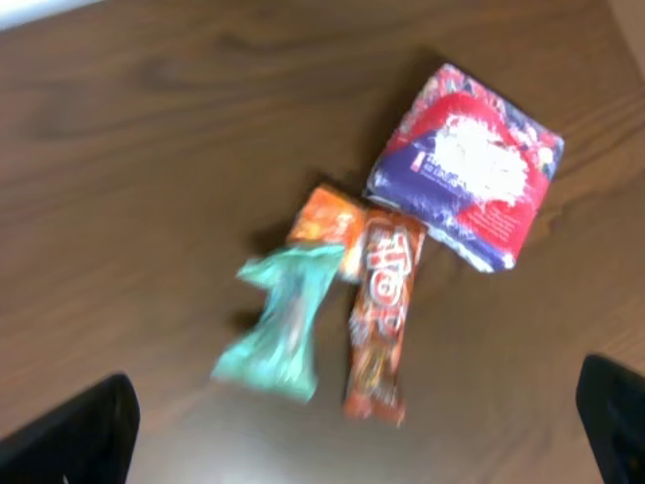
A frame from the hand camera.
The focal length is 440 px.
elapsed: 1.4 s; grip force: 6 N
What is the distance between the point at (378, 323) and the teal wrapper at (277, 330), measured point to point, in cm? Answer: Straight line: 8.1 centimetres.
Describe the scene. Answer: Several small wrapped items lie close together on a brown wood-grain surface. There is a teal packet, an orange one, a narrow reddish-brown one with white lettering, and a larger red and purple pack. Two dark gripper fingers show at the lower left and right edges.
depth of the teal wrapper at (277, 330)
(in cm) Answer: Roughly 33.3 centimetres.
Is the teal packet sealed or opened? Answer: It looks sealed
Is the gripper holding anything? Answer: No, nothing is between its fingers.
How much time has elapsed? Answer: 1.4 s
